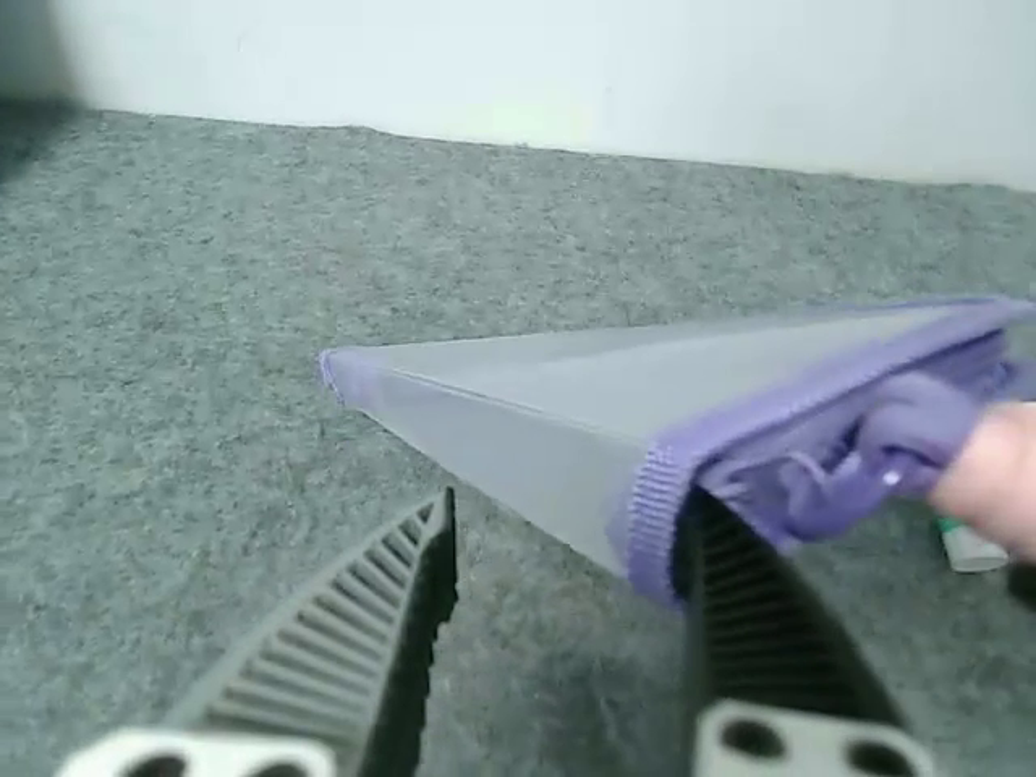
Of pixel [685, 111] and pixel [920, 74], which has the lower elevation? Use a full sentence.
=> The one that's lower is pixel [685, 111].
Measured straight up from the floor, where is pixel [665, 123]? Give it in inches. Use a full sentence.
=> Measured up from the floor, pixel [665, 123] is at 0.8 inches.
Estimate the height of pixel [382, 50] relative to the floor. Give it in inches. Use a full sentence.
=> Measured up from the floor, pixel [382, 50] is at 1.9 inches.
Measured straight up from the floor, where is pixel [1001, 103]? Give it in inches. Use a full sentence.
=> Relative to the floor, the height of pixel [1001, 103] is 2.1 inches.
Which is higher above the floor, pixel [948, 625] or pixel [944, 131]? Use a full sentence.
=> Of pixel [948, 625] and pixel [944, 131], pixel [944, 131] is higher.
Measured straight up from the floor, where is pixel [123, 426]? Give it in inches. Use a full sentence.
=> Measured up from the floor, pixel [123, 426] is at 0.0 inches.
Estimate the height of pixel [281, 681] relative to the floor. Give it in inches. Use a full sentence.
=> Measured up from the floor, pixel [281, 681] is at 6.3 inches.
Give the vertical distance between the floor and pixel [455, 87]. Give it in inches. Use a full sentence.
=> Relative to the floor, the height of pixel [455, 87] is 1.2 inches.
